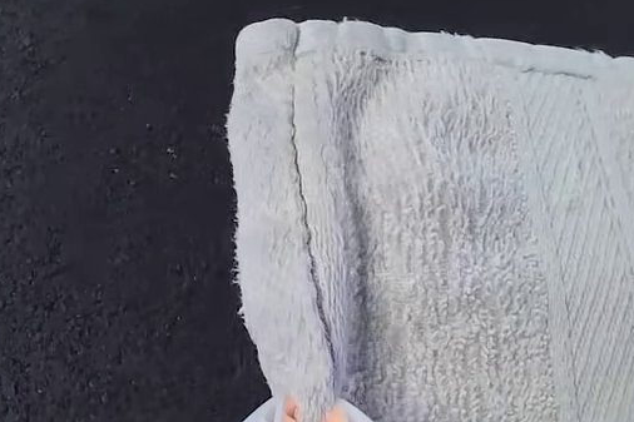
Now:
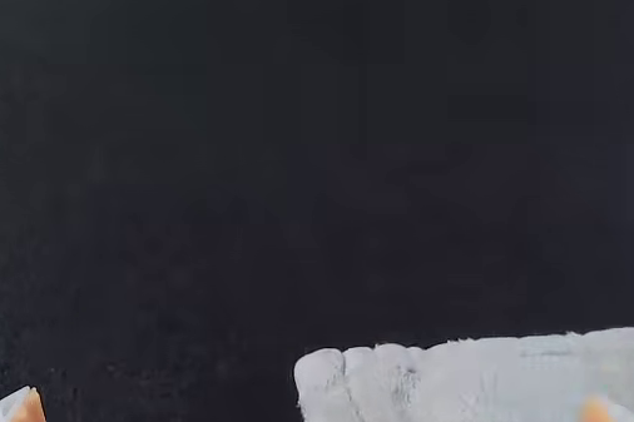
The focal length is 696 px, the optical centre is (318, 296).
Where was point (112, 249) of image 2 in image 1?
out of view
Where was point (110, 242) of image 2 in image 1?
out of view
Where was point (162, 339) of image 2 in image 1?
out of view
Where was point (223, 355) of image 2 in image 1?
out of view
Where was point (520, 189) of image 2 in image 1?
out of view
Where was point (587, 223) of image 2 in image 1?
out of view
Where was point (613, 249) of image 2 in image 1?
out of view
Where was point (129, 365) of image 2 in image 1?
out of view
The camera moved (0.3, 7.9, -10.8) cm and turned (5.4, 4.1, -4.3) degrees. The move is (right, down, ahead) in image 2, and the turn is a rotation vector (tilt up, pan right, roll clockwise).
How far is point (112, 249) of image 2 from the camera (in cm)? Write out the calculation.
In image 1: out of view, so can't triangulate
Depth: about 19.6 cm
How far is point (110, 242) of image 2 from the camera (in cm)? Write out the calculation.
In image 1: out of view, so can't triangulate
Depth: about 19.7 cm
